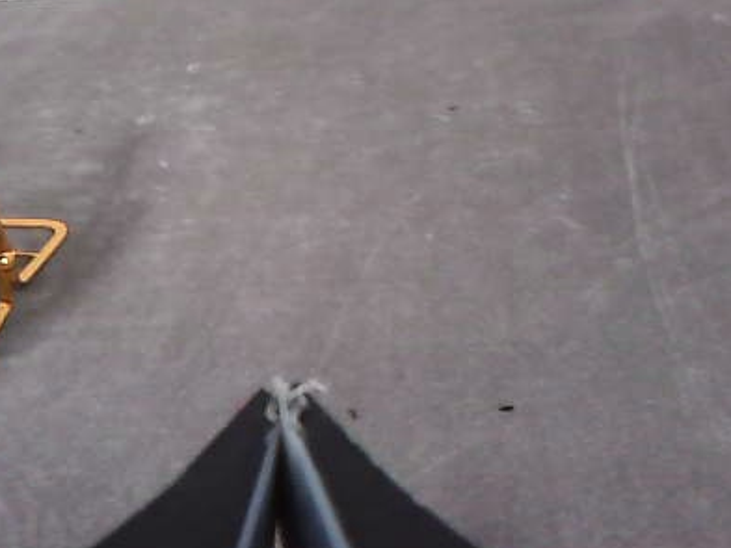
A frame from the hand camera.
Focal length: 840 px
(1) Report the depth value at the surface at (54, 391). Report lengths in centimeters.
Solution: 31.0 cm
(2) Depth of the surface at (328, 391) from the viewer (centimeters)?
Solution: 30.6 cm
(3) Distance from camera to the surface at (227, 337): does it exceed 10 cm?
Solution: Yes
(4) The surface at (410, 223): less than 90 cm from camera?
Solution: Yes
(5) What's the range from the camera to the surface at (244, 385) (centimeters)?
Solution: 31.0 cm
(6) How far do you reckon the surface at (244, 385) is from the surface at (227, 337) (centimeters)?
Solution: 2.9 cm
